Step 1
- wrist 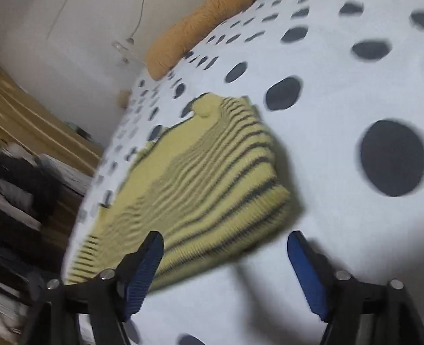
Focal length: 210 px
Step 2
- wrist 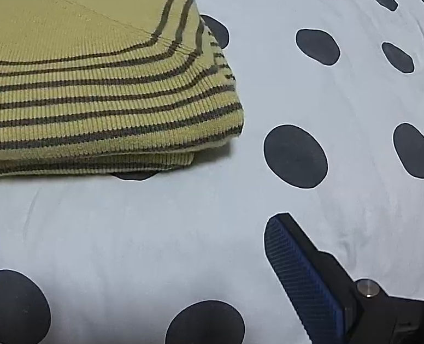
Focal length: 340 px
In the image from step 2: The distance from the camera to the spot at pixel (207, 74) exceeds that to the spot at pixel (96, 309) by 4.1 centimetres.
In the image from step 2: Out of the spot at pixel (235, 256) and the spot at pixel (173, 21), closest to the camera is the spot at pixel (235, 256).
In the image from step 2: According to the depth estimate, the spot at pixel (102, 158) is 23.5 centimetres from the camera.
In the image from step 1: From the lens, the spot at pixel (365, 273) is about 8.5 centimetres away.
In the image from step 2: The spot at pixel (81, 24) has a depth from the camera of 25.9 centimetres.
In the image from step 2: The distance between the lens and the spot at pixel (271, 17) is 38.0 centimetres.
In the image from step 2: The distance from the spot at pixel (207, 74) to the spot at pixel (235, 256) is 13.5 centimetres.
